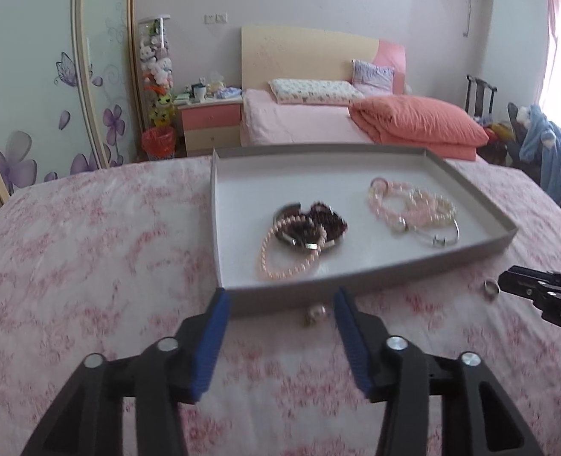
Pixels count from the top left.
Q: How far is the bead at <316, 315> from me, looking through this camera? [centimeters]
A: 17.6cm
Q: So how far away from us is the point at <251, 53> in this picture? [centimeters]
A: 168.8cm
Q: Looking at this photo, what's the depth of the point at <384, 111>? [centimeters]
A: 110.5cm
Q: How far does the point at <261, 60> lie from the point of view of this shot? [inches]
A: 68.5in
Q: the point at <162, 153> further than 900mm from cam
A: yes
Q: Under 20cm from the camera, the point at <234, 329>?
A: yes
